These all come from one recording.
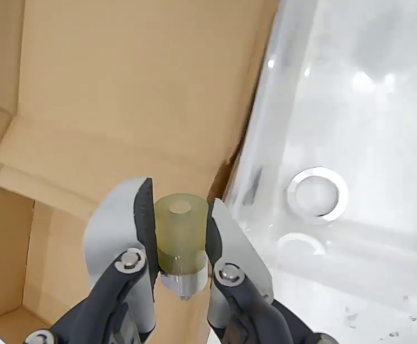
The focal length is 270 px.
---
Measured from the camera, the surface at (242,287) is 79mm away.
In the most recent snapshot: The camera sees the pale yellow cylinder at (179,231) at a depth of 113mm.
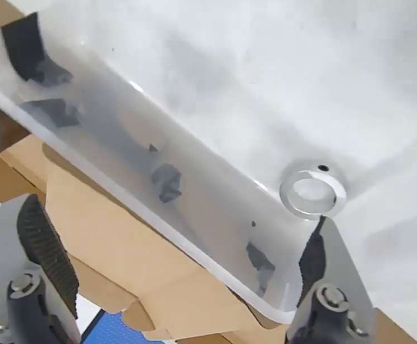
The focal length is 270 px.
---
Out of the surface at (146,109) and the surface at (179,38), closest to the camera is the surface at (179,38).
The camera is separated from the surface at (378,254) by 244mm.
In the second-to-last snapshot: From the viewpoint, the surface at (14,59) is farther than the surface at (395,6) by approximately 74mm.
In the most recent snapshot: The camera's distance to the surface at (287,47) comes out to 187mm.
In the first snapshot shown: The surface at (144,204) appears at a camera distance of 108mm.
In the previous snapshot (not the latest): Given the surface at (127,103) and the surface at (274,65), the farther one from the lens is the surface at (127,103).
